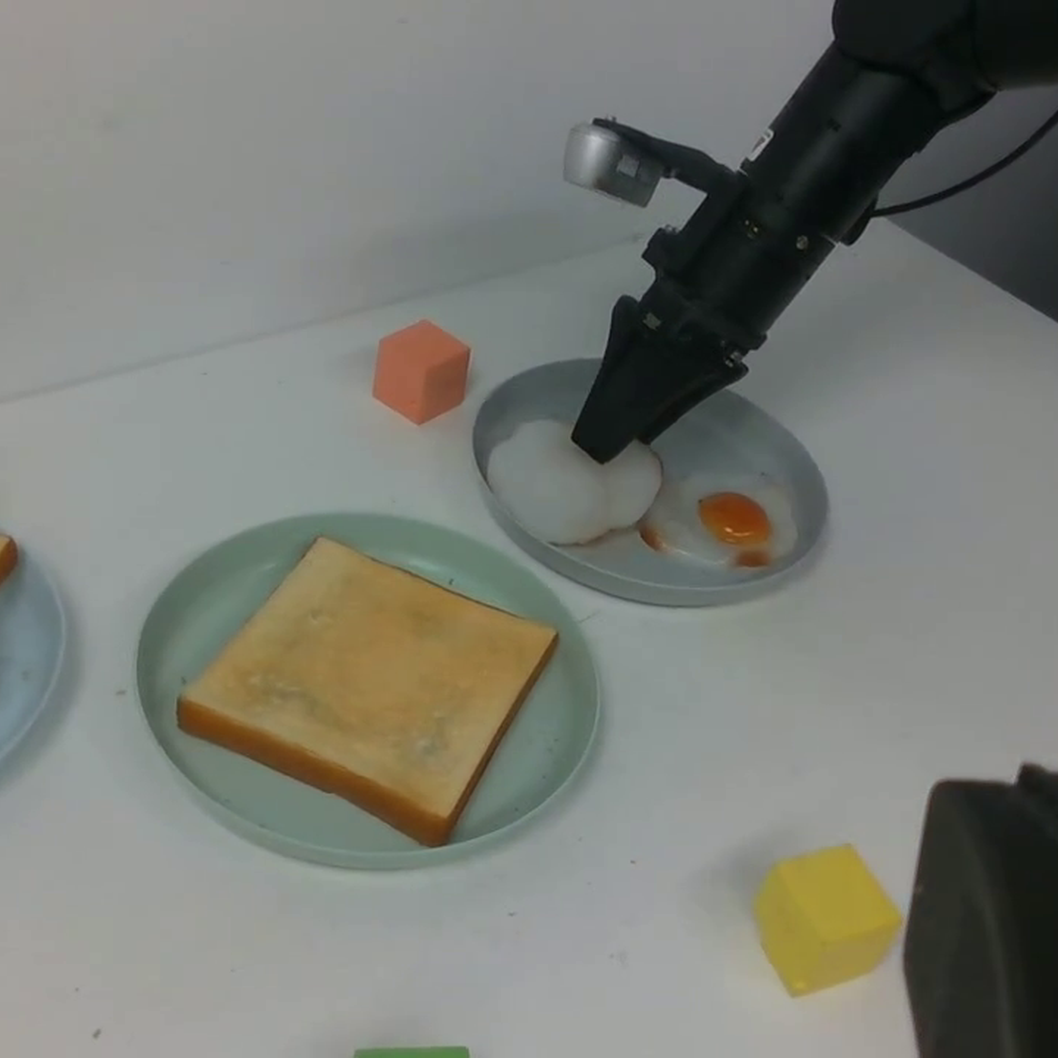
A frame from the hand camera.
How wide do my fingers need to spread to hold the yellow cube at (823, 917) in millimeters?
Something like 49 mm.

What's the z-distance of the yellow cube at (823, 917) from the camera in millimeters?
Estimated at 473 mm.

